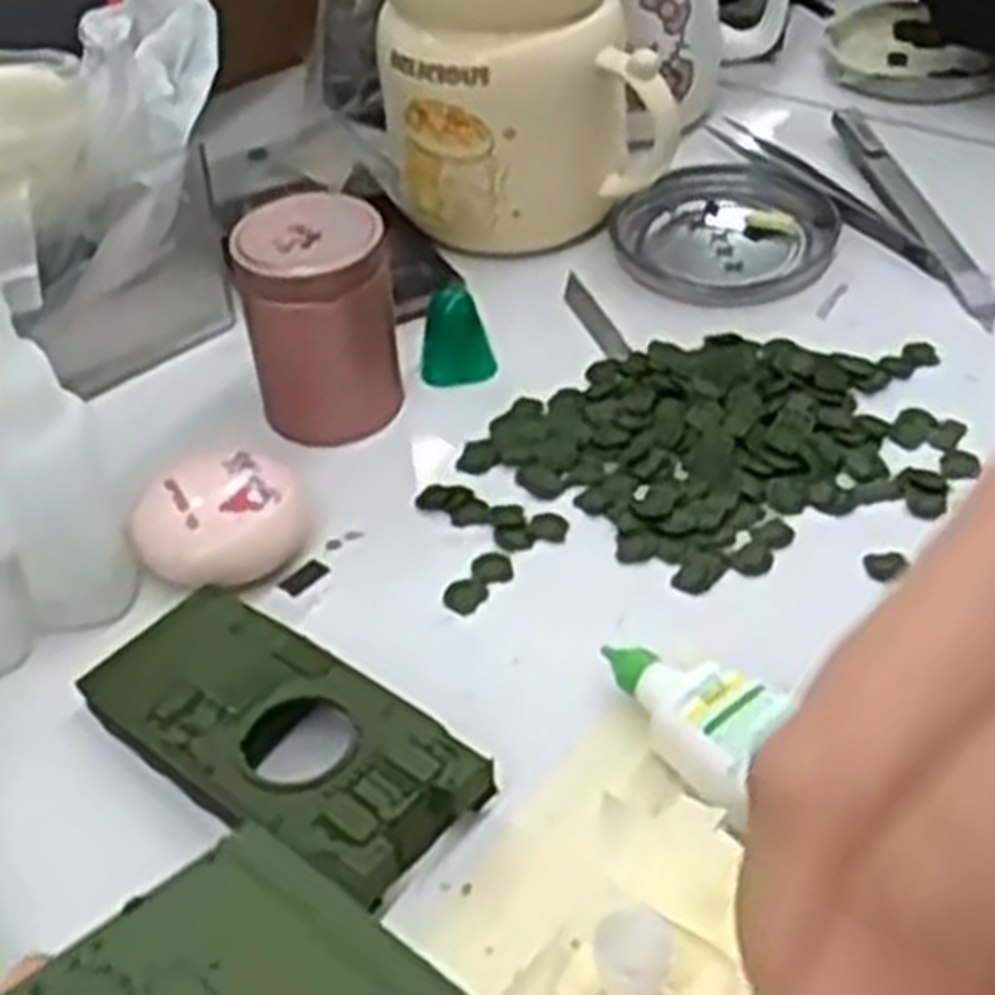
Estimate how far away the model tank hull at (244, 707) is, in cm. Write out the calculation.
Edge pixels: (123, 645), (434, 844)
True span: about 9.0 cm
Apparent span = sqrt((434 - 123)^2 + (844 - 645)^2) = 369 px
Focal length: about 1460 px
Depth = focal length * true span / apparent span = 1460 * 9.0 / 369 = 35.6 cm
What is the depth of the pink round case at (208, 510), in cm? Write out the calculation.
Edge pixels: (129, 518), (310, 518)
True span: about 5.1 cm
Apparent span = 310 - 129 = 181 px
Depth = focal length * true span / apparent span = 1460 * 5.1 / 181 = 41.1 cm
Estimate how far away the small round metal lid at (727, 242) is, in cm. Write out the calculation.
Edge pixels: (612, 242), (840, 226)
True span: about 8.2 cm
Apparent span = sqrt((840 - 612)^2 + (242 - 226)^2) = 229 px
Depth = focal length * true span / apparent span = 1460 * 8.2 / 229 = 52.3 cm
